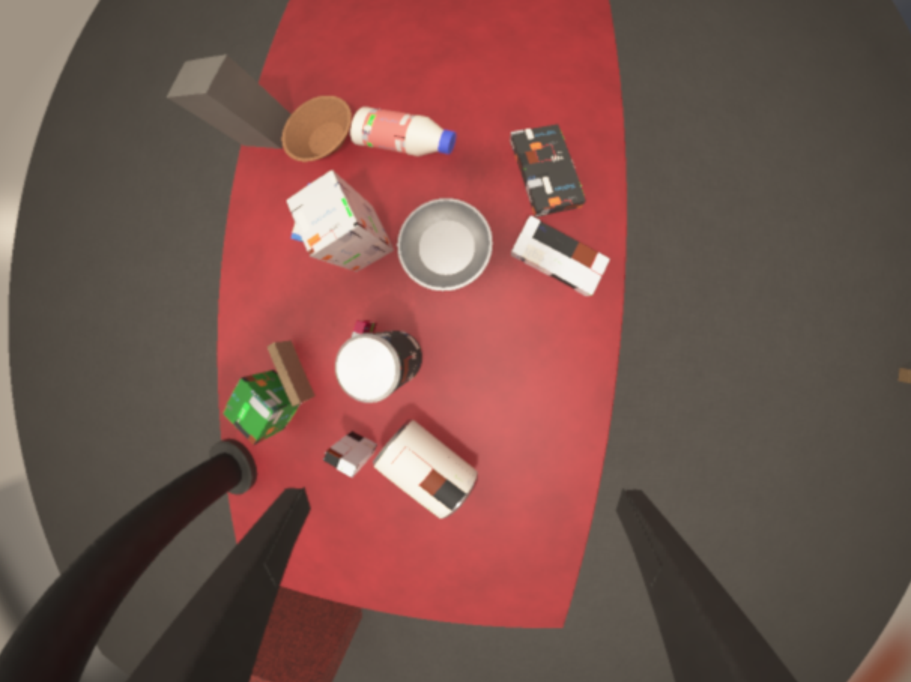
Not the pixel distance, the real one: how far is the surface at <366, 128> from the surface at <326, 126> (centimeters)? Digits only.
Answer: 9.8
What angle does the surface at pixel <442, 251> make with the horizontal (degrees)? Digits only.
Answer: 0
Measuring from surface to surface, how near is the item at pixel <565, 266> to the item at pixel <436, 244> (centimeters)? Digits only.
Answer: 2.3
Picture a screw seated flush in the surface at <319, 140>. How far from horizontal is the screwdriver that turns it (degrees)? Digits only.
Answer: 89
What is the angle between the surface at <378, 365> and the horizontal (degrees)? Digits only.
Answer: 0
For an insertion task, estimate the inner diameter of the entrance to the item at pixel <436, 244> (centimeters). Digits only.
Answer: 10.5
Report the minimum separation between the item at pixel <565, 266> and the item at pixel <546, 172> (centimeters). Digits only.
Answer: 0.9
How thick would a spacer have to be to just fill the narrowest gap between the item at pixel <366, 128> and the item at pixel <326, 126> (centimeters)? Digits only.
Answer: 0.7
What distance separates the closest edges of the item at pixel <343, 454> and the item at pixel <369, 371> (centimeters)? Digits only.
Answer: 8.5
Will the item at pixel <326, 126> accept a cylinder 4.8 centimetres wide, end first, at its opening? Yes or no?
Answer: yes
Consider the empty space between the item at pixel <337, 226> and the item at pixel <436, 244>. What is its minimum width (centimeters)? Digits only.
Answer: 1.2
